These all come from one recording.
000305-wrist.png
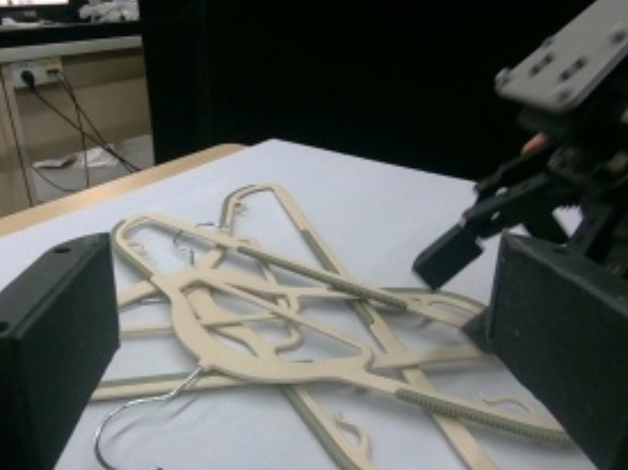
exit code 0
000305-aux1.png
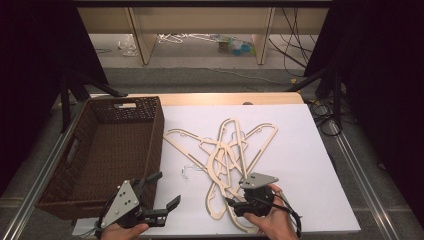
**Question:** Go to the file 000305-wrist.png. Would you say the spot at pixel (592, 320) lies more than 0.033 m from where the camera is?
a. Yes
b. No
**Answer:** a. Yes

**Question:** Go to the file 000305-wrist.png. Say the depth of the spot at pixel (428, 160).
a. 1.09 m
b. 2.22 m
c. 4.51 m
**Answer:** a. 1.09 m

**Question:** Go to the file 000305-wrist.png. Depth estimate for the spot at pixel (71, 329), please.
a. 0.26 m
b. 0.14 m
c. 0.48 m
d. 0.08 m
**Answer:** d. 0.08 m

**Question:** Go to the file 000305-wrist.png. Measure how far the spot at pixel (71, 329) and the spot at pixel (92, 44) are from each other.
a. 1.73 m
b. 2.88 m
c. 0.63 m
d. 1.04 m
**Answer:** a. 1.73 m

